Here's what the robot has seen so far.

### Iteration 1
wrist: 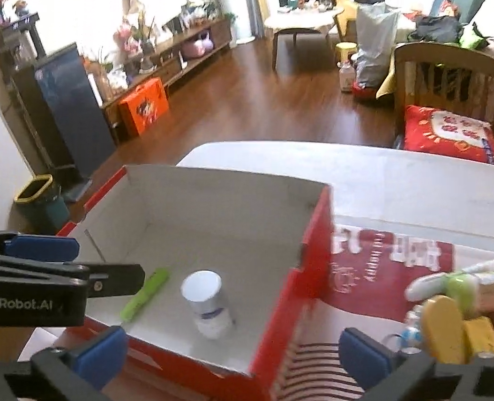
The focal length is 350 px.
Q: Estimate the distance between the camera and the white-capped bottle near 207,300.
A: 30.3 cm.
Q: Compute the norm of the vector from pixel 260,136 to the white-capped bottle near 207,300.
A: 201.3 cm.
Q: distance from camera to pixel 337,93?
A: 262.5 cm.

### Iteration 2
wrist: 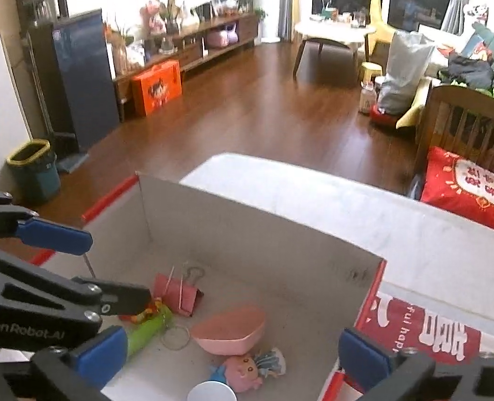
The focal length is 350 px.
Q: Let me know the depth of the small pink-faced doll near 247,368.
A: 27.6 cm.
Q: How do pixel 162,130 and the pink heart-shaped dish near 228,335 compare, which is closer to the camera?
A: The pink heart-shaped dish near 228,335.

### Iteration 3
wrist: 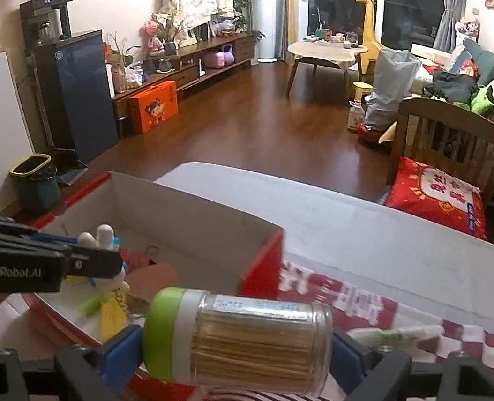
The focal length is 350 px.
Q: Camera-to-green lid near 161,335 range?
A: 11.7 cm.
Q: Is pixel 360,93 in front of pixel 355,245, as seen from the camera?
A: No.

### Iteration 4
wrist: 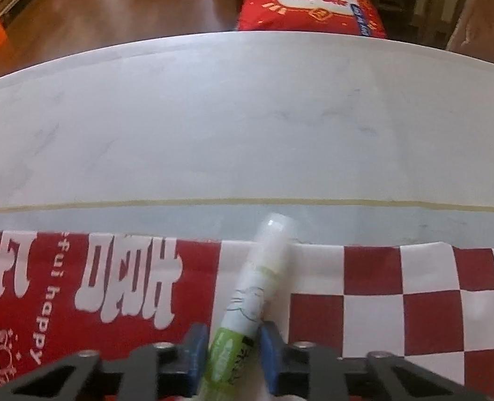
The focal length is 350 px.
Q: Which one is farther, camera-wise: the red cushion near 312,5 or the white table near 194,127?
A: The red cushion.
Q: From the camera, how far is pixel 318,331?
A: 16.2 cm.
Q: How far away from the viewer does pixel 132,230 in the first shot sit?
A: 47.8 cm.
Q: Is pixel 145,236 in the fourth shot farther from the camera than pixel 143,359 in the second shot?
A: No.
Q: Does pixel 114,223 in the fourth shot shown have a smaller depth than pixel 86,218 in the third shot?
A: Yes.
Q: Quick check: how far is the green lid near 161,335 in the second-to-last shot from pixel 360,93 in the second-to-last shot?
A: 343.6 cm.
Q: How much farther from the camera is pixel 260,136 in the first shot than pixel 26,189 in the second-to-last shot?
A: 52.7 cm.
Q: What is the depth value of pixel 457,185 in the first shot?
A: 46.8 cm.
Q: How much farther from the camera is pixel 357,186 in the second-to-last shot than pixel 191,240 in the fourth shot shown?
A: 184.0 cm.
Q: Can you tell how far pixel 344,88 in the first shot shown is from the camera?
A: 260.0 cm.
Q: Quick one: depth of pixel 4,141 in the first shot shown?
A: 160.6 cm.
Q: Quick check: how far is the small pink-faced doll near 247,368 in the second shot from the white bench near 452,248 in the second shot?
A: 34.1 cm.
